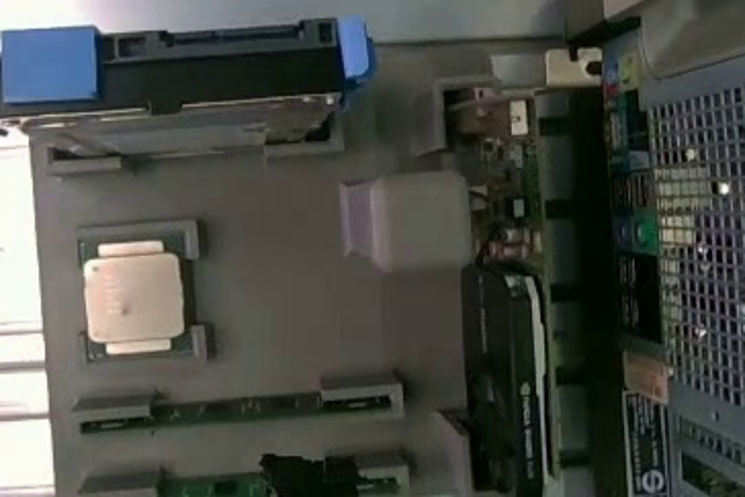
In a camera coordinate system whose z axis points into the scene, would the ram sit at a lower z than the hard drive?
1) yes
2) no
Answer: 2)
For an observer way out past the hard drive and the processor, facing the camera, which would be the foreground object, the hard drive or the processor?
1) the processor
2) the hard drive
Answer: 1)
In the camera's view, should the gripper head right or left to get from the processor to the dark card at (512, 383)?
1) left
2) right
Answer: 2)
If the aim is to nudge the dark card at (512, 383) so it ends up further from the hard drive, should the gripper contact the dark card at (512, 383) on its left or right side from the camera's perspective?
1) left
2) right
Answer: 1)
Should the camera swing right or left to carry the hard drive away from the centre of the view?
1) right
2) left
Answer: 1)
